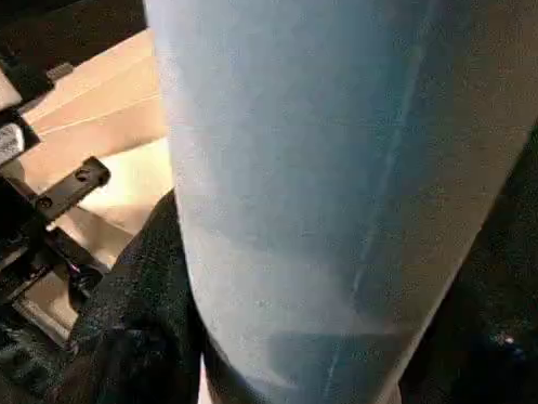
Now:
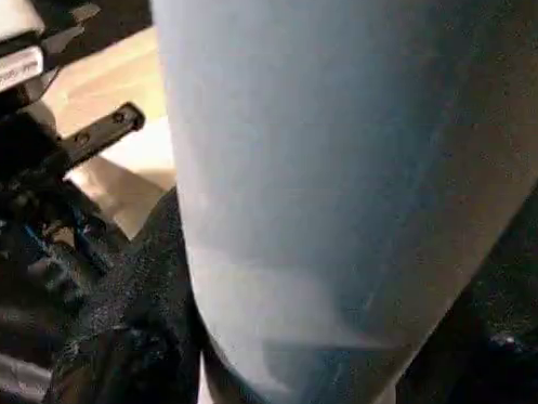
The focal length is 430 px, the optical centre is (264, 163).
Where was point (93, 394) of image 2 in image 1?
on the gripper
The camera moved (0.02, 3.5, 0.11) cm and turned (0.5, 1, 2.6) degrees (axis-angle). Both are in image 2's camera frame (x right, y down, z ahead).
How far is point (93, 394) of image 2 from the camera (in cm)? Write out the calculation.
In image 1: it moves with the camera, so can't triangulate
Estimated depth ≈ 5.8 cm
